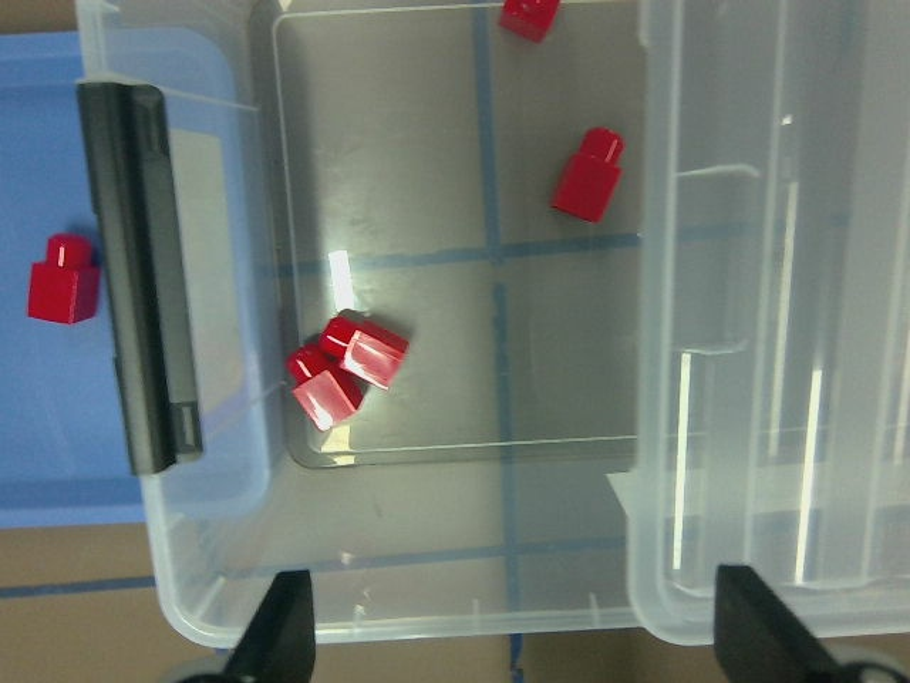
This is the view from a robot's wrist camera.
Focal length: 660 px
In reality, the red block seen at (592,174) is 32 mm wide.
The object referred to as the red block seen at (592,174) is roughly 58 mm long.
